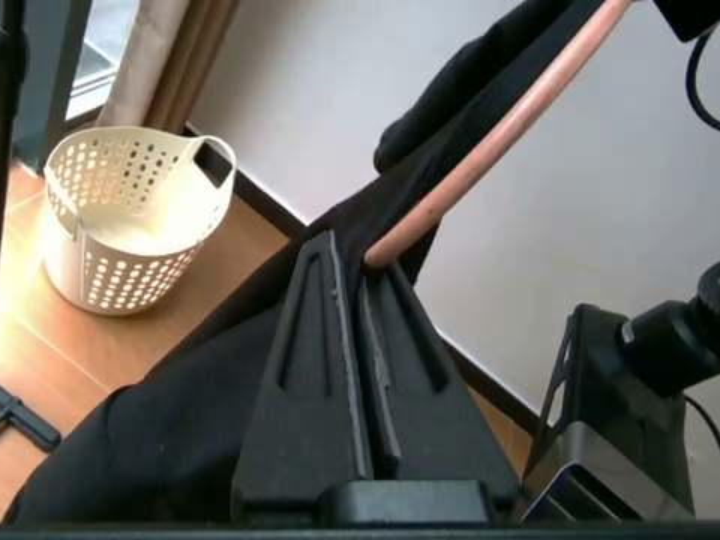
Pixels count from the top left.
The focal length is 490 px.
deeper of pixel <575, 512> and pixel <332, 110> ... pixel <332, 110>
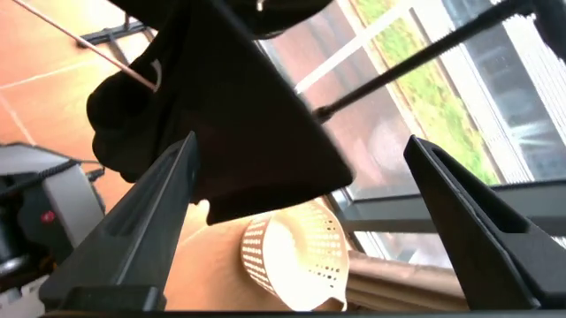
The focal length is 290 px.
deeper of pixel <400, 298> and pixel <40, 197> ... pixel <400, 298>
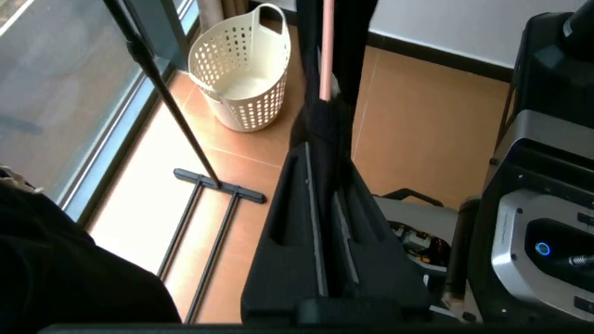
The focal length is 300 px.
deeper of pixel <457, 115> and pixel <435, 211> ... pixel <457, 115>
